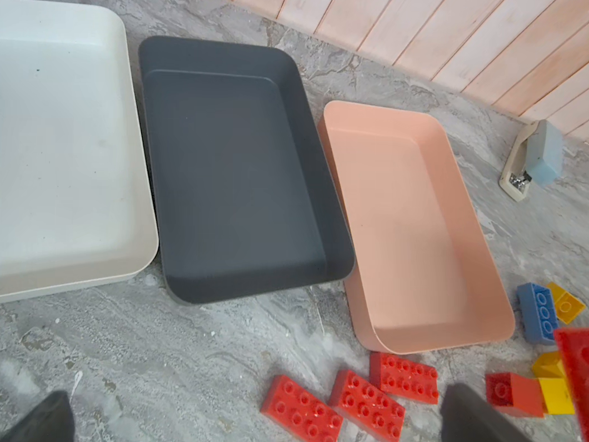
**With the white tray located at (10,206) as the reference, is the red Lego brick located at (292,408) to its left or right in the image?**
right

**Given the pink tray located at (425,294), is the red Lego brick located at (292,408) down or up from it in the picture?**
down

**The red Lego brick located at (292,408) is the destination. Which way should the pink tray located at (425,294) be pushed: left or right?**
left

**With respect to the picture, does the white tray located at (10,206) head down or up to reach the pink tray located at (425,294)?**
down

